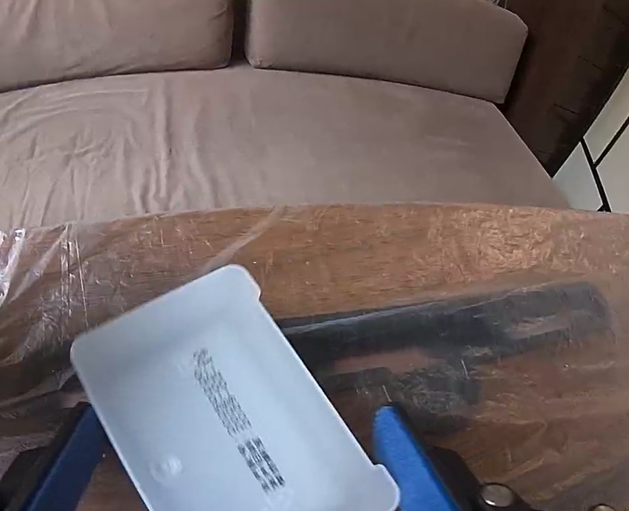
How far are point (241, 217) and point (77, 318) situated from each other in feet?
0.24

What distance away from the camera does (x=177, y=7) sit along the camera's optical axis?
89.6 centimetres

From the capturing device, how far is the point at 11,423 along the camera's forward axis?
9.4cm

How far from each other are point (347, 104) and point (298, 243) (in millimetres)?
1016

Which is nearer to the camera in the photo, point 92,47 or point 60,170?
point 60,170

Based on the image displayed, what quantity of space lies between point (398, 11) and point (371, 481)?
1.26 m

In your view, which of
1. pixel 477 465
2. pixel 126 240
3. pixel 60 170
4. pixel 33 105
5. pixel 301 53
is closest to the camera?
pixel 477 465

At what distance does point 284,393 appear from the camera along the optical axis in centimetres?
9.7

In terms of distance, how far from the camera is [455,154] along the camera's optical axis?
3.544 feet

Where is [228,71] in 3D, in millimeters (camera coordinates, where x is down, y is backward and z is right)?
(-509, -1069, -215)

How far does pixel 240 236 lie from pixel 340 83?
44.12 inches

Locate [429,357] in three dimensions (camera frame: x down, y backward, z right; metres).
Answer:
(0.035, -0.145, 0.042)

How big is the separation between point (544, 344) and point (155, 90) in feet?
3.38

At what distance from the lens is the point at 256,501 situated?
0.08m

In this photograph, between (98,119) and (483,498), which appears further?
(98,119)

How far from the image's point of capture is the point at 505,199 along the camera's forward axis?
1.02m

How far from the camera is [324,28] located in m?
1.06

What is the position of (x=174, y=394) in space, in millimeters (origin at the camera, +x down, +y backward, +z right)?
(32, -90, -32)

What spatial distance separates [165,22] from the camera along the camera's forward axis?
2.987 feet

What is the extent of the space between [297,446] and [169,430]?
0.097 ft

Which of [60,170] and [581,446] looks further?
[60,170]

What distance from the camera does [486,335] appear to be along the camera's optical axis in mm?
158

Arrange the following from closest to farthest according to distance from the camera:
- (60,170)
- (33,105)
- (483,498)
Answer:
(483,498) < (60,170) < (33,105)
